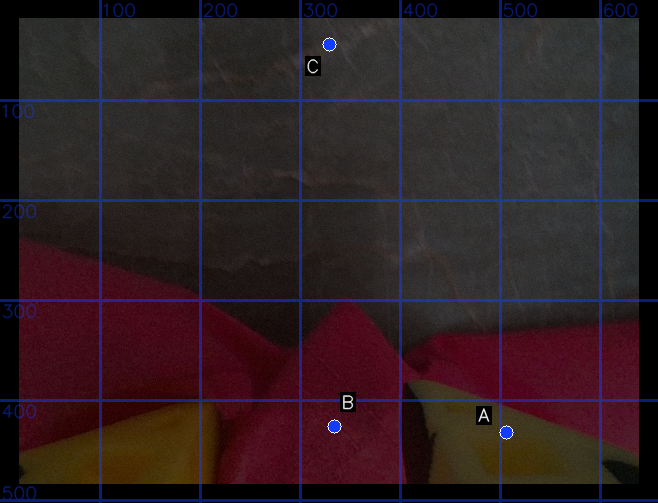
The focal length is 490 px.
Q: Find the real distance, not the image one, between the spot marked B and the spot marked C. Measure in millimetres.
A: 80
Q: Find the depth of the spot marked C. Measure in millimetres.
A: 102
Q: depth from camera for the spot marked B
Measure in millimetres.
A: 103
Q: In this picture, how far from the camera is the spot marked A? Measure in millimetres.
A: 73
